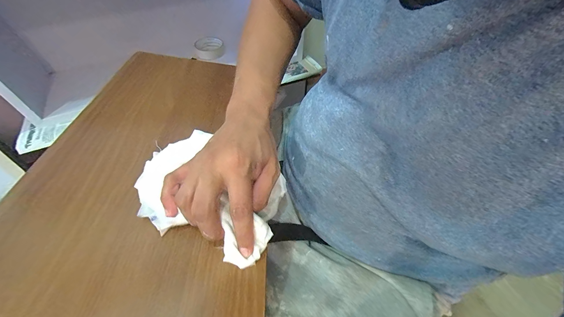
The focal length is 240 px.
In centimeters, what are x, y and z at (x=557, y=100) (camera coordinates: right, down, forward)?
(13.2, -2.8, 11.6)

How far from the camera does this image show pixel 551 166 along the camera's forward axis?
4.84 inches

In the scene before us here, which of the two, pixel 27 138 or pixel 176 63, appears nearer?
pixel 176 63

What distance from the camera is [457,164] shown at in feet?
0.541

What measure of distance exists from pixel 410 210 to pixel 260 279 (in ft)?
0.507

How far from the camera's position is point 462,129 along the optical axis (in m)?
0.155

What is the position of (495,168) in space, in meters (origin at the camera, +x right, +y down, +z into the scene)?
(0.128, 0.006, 0.145)

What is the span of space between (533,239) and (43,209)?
0.398 m

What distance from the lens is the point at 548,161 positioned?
0.404 feet

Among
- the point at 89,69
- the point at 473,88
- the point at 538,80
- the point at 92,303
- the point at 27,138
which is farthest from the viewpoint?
the point at 89,69

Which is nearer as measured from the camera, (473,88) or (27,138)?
(473,88)

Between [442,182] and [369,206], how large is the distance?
0.084m

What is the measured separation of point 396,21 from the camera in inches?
7.26

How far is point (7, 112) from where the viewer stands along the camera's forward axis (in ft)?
2.694

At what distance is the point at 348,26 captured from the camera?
0.751 ft

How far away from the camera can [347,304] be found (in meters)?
0.235

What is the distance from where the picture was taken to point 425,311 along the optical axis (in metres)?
0.241

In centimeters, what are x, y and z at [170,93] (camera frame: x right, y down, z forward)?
(-18.9, -11.1, 41.2)

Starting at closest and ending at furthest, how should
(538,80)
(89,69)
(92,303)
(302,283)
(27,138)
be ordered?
(538,80) < (92,303) < (302,283) < (27,138) < (89,69)

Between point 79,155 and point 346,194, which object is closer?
point 346,194

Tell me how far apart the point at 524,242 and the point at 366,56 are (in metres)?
0.177

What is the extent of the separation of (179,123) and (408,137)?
0.315 meters

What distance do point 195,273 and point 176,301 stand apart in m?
0.026
